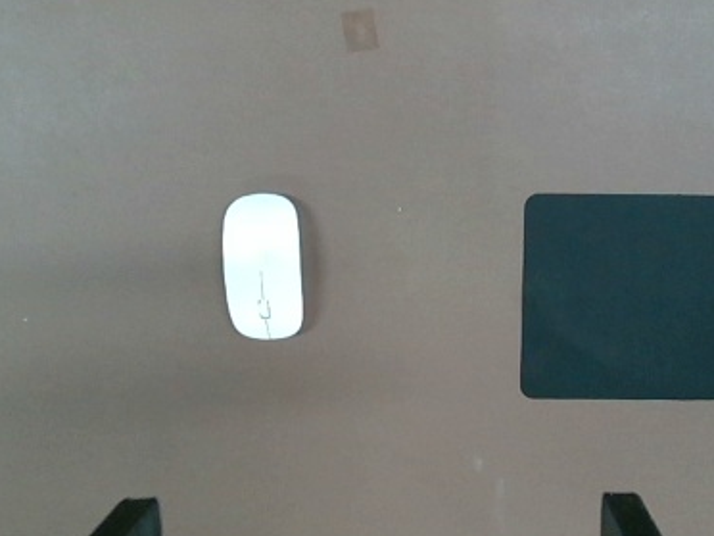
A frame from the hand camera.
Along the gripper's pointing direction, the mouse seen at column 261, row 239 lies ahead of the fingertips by forty centimetres.
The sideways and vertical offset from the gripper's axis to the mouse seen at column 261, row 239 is twelve centimetres left and two centimetres up.
